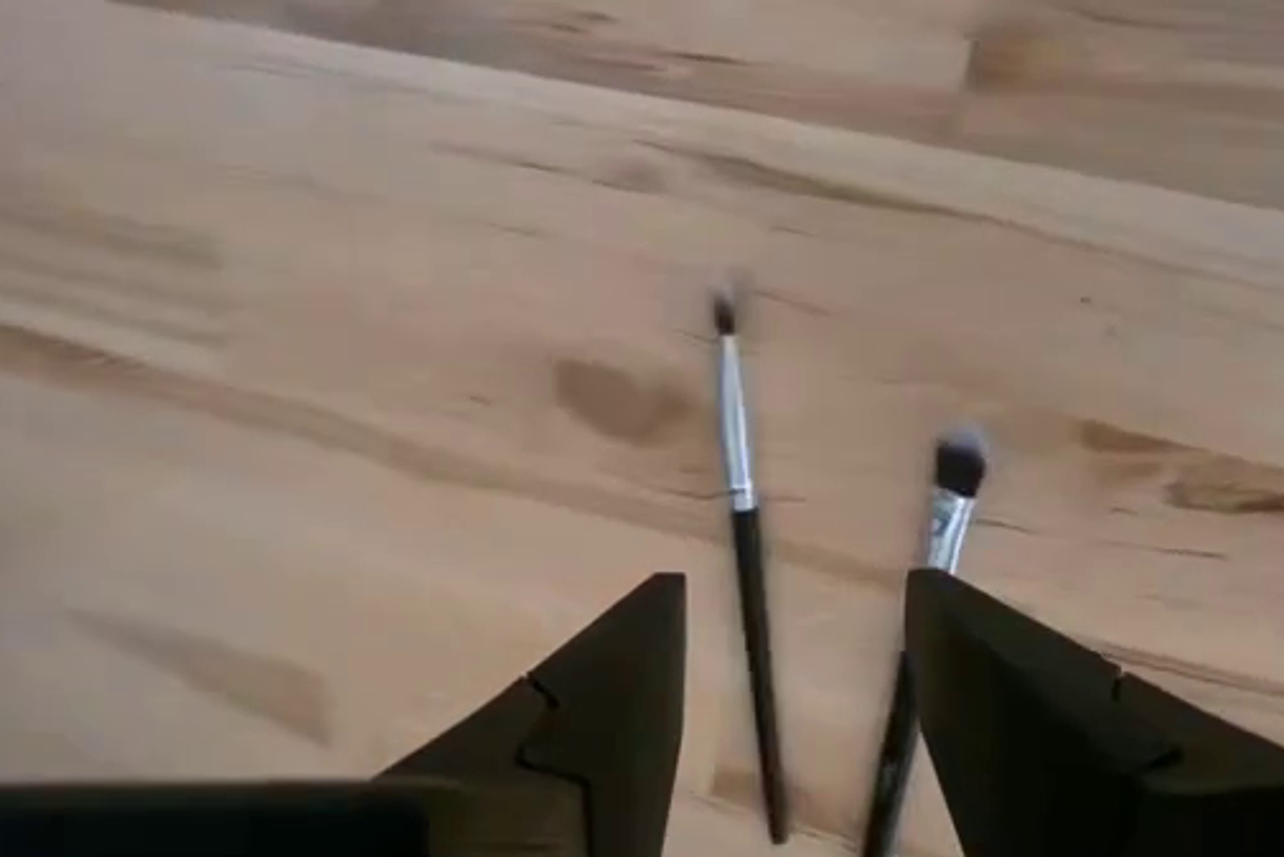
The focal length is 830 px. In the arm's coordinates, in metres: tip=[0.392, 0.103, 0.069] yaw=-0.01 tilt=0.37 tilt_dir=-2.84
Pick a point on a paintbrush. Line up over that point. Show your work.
Paintbrush: at (959, 448)
Spot straight below the gripper: (907, 395)
Offset right in the image: about 0.011 m
Offset up in the image: about -0.010 m
Image right, in the arm's axes = (cos(yaw), sin(yaw)) = (cos(-0.01), sin(-0.01)) = (1.000, -0.010)
Image up, in the arm's axes = (-sin(yaw), cos(yaw)) = (0.010, 1.000)
Move = offset right * image right + offset up * image up = 0.011 * (1.000, -0.010) + (-0.010) * (0.010, 1.000) = (0.011, -0.010) m
Goal = tip + move = (0.392, 0.103) + (0.011, -0.010) = (0.403, 0.093) m
Distance to move = sqrt(0.011^2 + (-0.010)^2) = 0.015 m
Lined up already (within 0.02 m)? 0.015 < 0.02, so yes
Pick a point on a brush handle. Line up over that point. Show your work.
Brush handle: at (746, 520)
Spot straight below the gripper: (907, 395)
Offset right in the image: about -0.034 m
Offset up in the image: about -0.033 m
Image right, in the arm's axes = (cos(yaw), sin(yaw)) = (cos(-0.01), sin(-0.01)) = (1.000, -0.010)
Image up, in the arm's axes = (-sin(yaw), cos(yaw)) = (0.010, 1.000)
Move = offset right * image right + offset up * image up = -0.034 * (1.000, -0.010) + (-0.033) * (0.010, 1.000) = (-0.034, -0.033) m
Goal = tip + move = (0.392, 0.103) + (-0.034, -0.033) = (0.358, 0.070) m
Distance to move = sqrt((-0.034)^2 + (-0.033)^2) = 0.047 m
Lined up already (within 0.02 m)? 0.047 >= 0.02, so no
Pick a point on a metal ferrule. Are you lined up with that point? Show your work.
Metal ferrule: at (733, 420)
Spot straight below the gripper: (907, 395)
Offset right in the image: about -0.037 m
Offset up in the image: about -0.009 m
Image right, in the arm's axes = (cos(yaw), sin(yaw)) = (cos(-0.01), sin(-0.01)) = (1.000, -0.010)
Image up, in the arm's axes = (-sin(yaw), cos(yaw)) = (0.010, 1.000)
Move = offset right * image right + offset up * image up = -0.037 * (1.000, -0.010) + (-0.009) * (0.010, 1.000) = (-0.037, -0.009) m
Goal = tip + move = (0.392, 0.103) + (-0.037, -0.009) = (0.355, 0.094) m
Distance to move = sqrt((-0.037)^2 + (-0.009)^2) = 0.038 m
Lined up (within 0.02 m)? 0.038 >= 0.02, so no
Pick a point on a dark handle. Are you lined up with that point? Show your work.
Dark handle: at (898, 748)
Spot straight below the gripper: (907, 395)
Offset right in the image: about 0.008 m
Offset up in the image: about -0.092 m
Image right, in the arm's axes = (cos(yaw), sin(yaw)) = (cos(-0.01), sin(-0.01)) = (1.000, -0.010)
Image up, in the arm's axes = (-sin(yaw), cos(yaw)) = (0.010, 1.000)
Move = offset right * image right + offset up * image up = 0.008 * (1.000, -0.010) + (-0.092) * (0.010, 1.000) = (0.007, -0.092) m
Goal = tip + move = (0.392, 0.103) + (0.007, -0.092) = (0.399, 0.011) m
Distance to move = sqrt(0.007^2 + (-0.092)^2) = 0.092 m
Lined up (within 0.02 m)? 0.092 >= 0.02, so no
